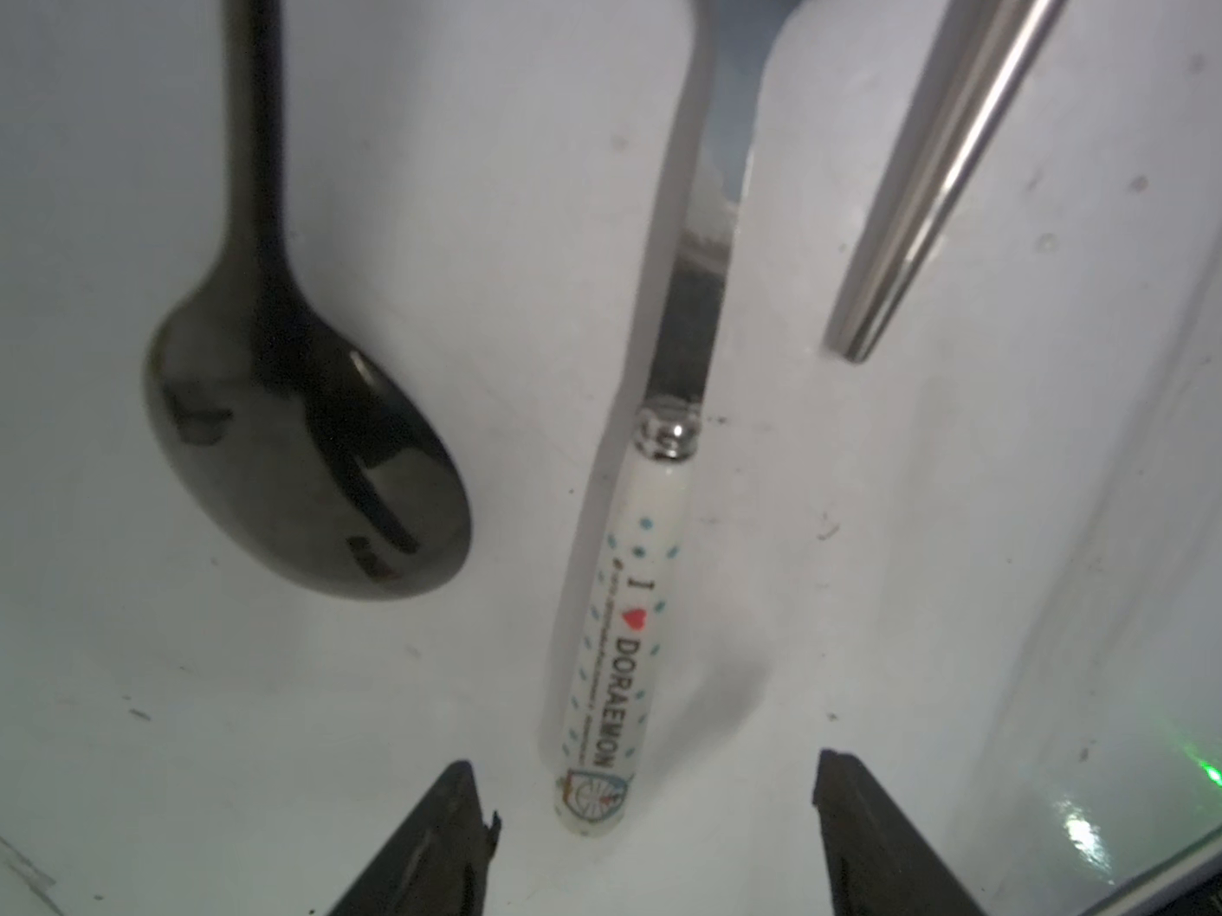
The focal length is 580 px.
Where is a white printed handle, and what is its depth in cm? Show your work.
Location: (611, 649)
Edge pixels: (588, 607), (667, 623)
Size in the image = sqrt((667 - 588)**2 + (623 - 607)**2) = 81 px
Actual size ~ 1.2 cm
Distance = focal length * actual size / size in the image = 580 * 1.2 / 81 = 8.6 cm
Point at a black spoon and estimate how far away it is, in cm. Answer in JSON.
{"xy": [309, 487], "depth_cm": 8.2}
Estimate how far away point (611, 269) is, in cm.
6.9
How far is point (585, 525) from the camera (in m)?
0.088
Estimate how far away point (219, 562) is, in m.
0.089
